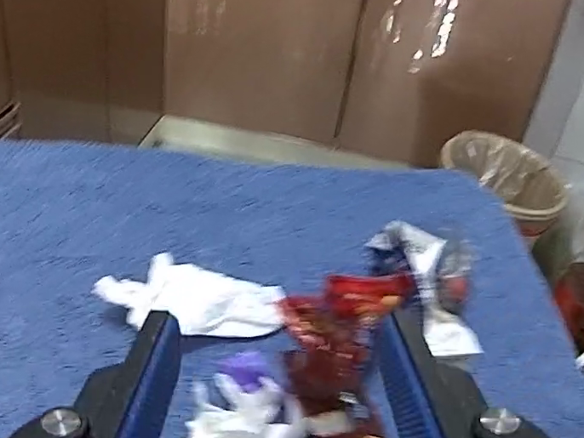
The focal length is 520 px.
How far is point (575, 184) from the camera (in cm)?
101.9
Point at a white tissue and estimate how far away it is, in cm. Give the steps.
Pixel: (214, 304)
Opposite edges: (97, 282), (278, 310)
Size in the image = sqrt((278 - 97)**2 + (310 - 282)**2) = 183 px
Real size ~ 13.0 cm
Distance from the camera = focal length * real size / size in the image = 520 * 13.0 / 183 = 36.9 cm
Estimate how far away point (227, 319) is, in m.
0.36
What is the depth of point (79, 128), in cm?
88.8
